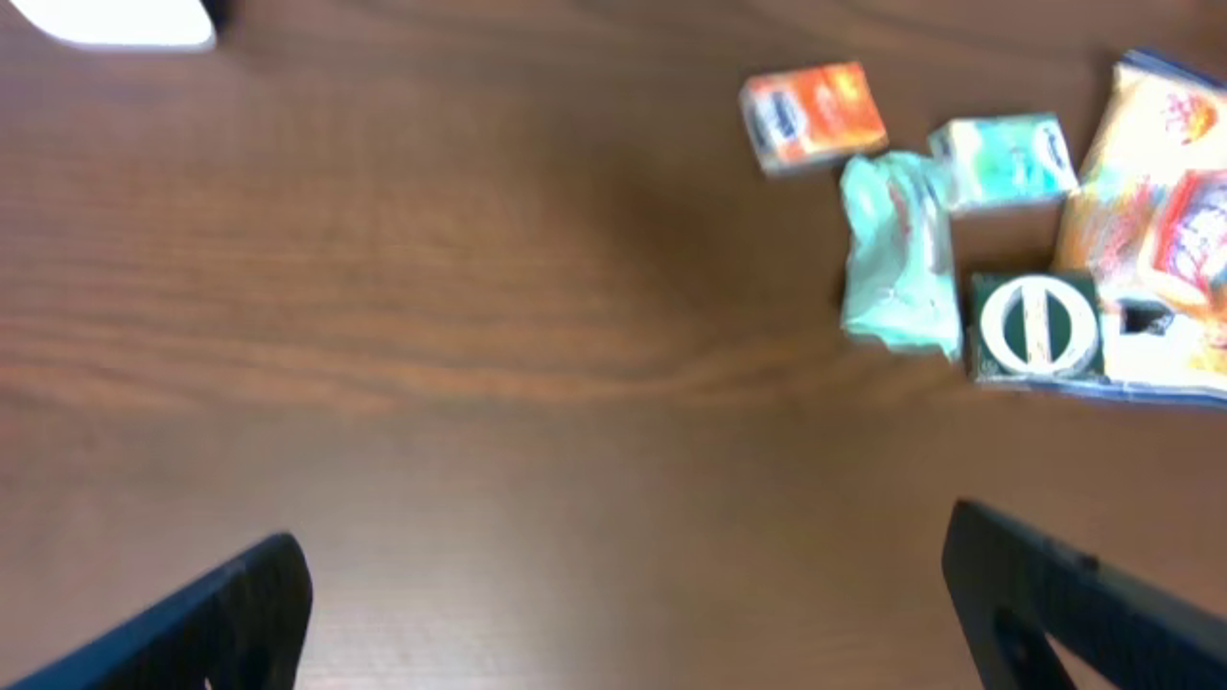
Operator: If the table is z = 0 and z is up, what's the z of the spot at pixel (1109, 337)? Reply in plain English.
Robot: Its height is 2.9 centimetres.
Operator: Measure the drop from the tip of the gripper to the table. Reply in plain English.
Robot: I'd estimate 25.0 centimetres.
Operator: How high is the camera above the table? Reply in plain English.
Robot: It's 34.8 centimetres up.
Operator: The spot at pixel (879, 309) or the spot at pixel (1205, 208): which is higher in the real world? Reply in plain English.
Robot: It's the spot at pixel (1205, 208).
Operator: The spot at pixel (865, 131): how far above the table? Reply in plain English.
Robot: Its height is 2.4 centimetres.
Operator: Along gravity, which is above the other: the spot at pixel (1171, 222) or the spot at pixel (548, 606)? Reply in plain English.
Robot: It's the spot at pixel (1171, 222).
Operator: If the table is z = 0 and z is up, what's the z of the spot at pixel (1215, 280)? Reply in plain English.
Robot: Its height is 5.1 centimetres.
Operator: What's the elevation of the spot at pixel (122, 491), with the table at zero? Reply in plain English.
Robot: Its height is 0.0 centimetres.
